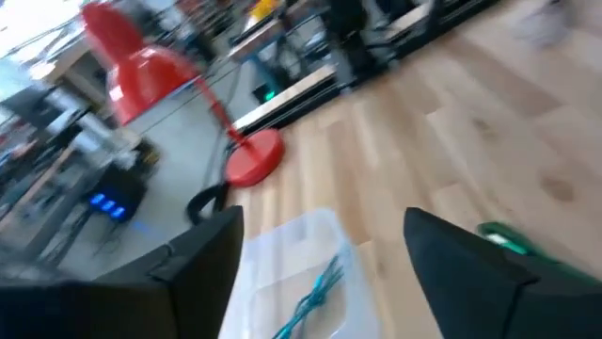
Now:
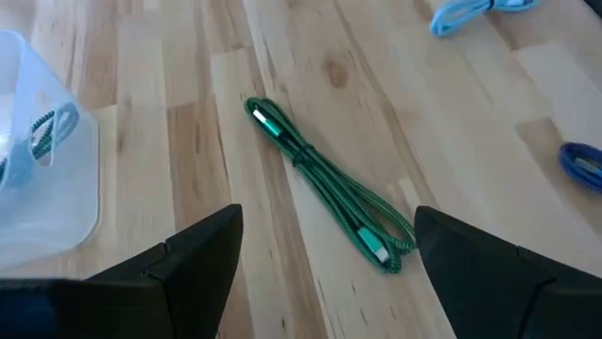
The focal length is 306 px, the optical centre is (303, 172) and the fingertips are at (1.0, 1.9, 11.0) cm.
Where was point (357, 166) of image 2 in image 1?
out of view
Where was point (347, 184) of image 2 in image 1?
out of view
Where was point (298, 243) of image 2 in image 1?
out of view
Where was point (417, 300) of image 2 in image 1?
out of view
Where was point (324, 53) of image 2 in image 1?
[538, 173]
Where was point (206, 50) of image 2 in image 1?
[428, 190]
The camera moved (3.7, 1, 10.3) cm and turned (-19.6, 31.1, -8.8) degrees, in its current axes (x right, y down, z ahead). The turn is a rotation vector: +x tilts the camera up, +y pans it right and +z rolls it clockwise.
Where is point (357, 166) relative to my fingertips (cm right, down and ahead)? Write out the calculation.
Same point in image 1: out of view, so can't triangulate
Depth by eye ≈ 23.4 cm
Right of the camera = (x - centre x) × depth / focal length = (357 - 303) × 23.4 / 306 = 4.1 cm
Down from the camera = (y - centre y) × depth / focal length = (166 - 172) × 23.4 / 306 = -0.5 cm
From the fingertips = (right, down, depth) - fingertips = (4.1, -0.5, 23.4) - (1.0, 1.9, 11.0) = (3.1, -2.4, 12.4) cm
Between the fingers? no
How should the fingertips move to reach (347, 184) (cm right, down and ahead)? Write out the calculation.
Same point in image 1: out of view, so can't triangulate
Depth by eye ≈ 22.0 cm
Right of the camera = (x - centre x) × depth / focal length = (347 - 303) × 22.0 / 306 = 3.2 cm
Down from the camera = (y - centre y) × depth / focal length = (184 - 172) × 22.0 / 306 = 0.9 cm
From the fingertips = (right, down, depth) - fingertips = (3.2, 0.9, 22.0) - (1.0, 1.9, 11.0) = (2.2, -1.0, 11.0) cm
Between the fingers? no
